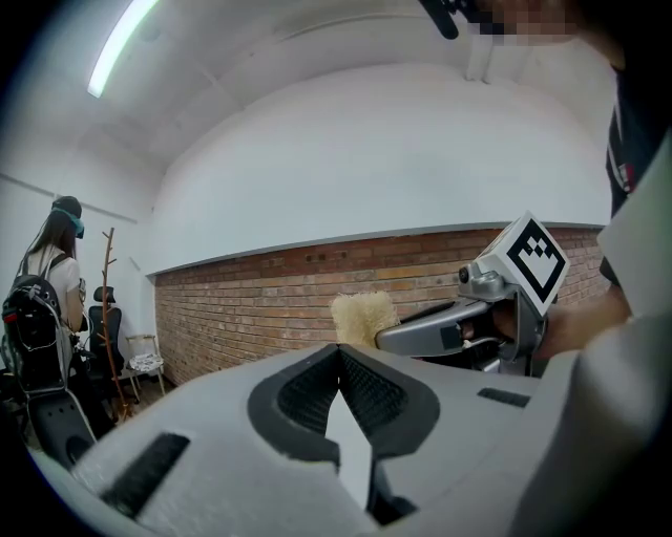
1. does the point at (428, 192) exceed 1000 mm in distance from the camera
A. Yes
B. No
B
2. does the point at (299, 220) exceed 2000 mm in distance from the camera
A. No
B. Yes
A
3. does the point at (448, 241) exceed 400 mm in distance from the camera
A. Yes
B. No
A
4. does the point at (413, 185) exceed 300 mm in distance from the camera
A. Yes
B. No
A
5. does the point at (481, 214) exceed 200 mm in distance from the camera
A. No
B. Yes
B
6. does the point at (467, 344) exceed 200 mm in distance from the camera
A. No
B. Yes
A
